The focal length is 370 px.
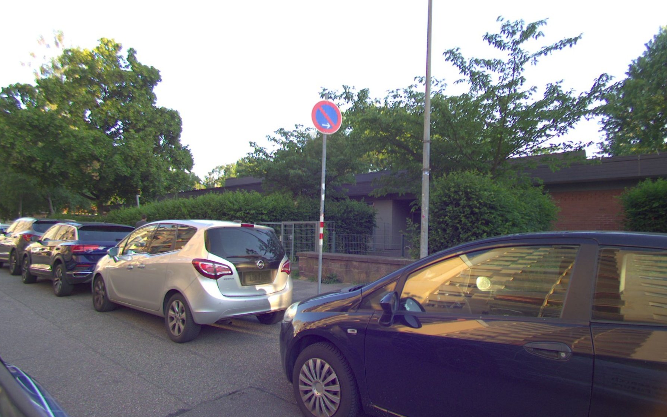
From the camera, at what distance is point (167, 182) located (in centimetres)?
2466

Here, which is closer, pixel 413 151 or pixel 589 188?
pixel 413 151

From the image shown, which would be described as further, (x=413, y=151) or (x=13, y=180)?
(x=13, y=180)

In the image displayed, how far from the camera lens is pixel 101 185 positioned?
21569 millimetres

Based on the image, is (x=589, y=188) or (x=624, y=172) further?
(x=589, y=188)

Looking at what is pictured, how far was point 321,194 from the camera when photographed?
16503 mm

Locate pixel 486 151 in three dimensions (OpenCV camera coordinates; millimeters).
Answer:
(4019, -1457, 9725)

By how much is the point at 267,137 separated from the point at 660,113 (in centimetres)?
4092

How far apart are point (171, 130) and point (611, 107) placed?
22212 mm

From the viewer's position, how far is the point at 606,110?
992 cm

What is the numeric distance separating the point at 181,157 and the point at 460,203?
2487 cm

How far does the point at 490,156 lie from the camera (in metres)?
9.95

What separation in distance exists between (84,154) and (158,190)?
13.4 feet

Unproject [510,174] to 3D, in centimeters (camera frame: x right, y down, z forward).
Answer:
(529, -100, 1111)

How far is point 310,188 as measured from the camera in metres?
16.3

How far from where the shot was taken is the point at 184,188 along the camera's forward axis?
26.7 m

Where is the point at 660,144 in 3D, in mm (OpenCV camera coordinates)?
(31589, -5988, 35781)

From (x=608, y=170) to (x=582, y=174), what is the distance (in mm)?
823

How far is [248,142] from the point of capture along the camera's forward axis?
1613 cm

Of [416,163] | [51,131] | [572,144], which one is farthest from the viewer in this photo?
[51,131]

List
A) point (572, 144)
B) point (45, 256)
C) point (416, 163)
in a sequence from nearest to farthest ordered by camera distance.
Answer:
point (45, 256) → point (572, 144) → point (416, 163)

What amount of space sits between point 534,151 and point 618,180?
6.65 m

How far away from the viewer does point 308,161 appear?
570 inches
